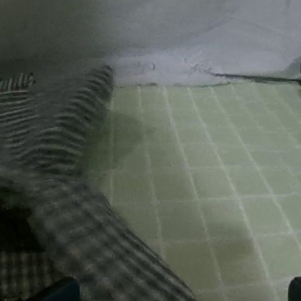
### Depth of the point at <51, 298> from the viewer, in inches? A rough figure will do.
Around 4 inches

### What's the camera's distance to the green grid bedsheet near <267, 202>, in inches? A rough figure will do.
Around 12 inches

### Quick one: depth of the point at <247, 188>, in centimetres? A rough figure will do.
Around 31 centimetres

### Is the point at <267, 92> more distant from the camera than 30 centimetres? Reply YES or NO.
YES

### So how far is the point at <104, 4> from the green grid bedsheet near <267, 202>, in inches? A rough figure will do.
Around 14 inches

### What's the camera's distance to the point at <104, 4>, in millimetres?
Around 456 millimetres

